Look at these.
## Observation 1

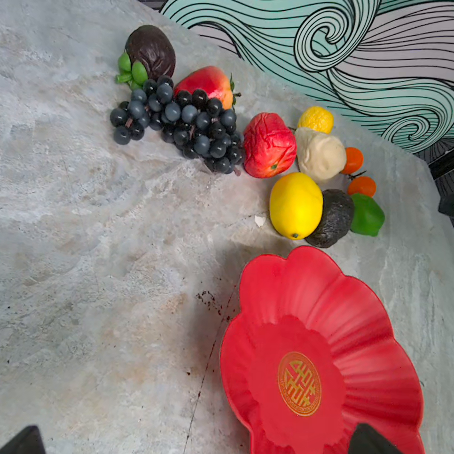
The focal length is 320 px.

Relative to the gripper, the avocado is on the right.
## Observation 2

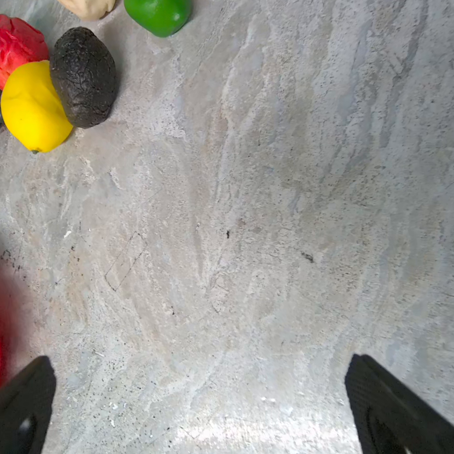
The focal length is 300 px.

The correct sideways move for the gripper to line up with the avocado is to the left.
